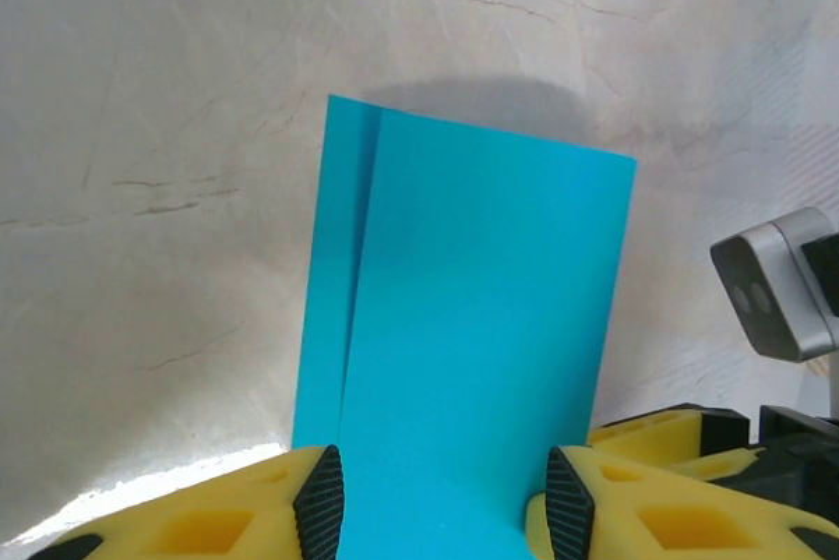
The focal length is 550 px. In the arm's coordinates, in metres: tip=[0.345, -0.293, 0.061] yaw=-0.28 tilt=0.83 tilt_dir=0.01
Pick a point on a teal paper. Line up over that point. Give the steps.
Teal paper: at (476, 320)
Where the gripper would land: (309, 399)
Offset right in the image: about 0.043 m
Offset up in the image: about 0.009 m
Image right, in the arm's axes = (cos(yaw), sin(yaw)) = (cos(-0.28), sin(-0.28)) = (0.961, -0.276)
Image up, in the arm's axes = (-sin(yaw), cos(yaw)) = (0.276, 0.961)
Move = offset right * image right + offset up * image up = 0.043 * (0.961, -0.276) + 0.009 * (0.276, 0.961) = (0.044, -0.003) m
Goal = tip + move = (0.345, -0.293) + (0.044, -0.003) = (0.389, -0.296) m
Length of the move = sqrt(0.044^2 + (-0.003)^2) = 0.044 m
Lined up already (within 0.02 m)? 0.044 >= 0.02, so no
